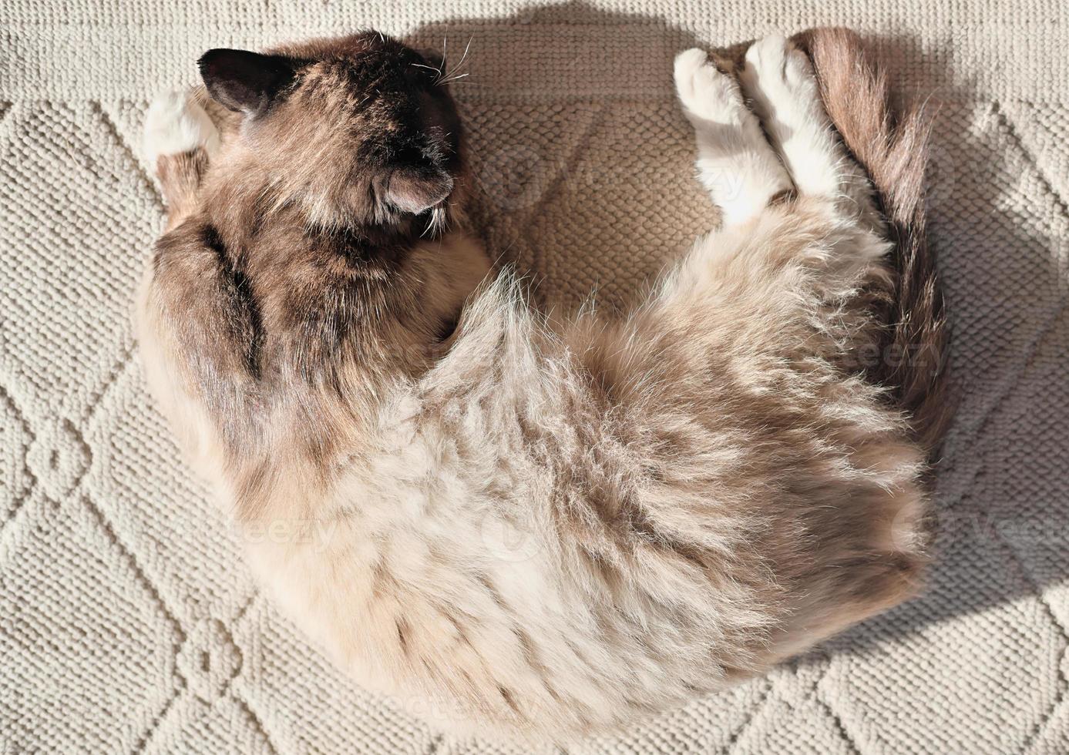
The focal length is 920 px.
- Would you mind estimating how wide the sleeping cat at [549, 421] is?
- 360 millimetres
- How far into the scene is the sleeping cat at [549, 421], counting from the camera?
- 406 millimetres
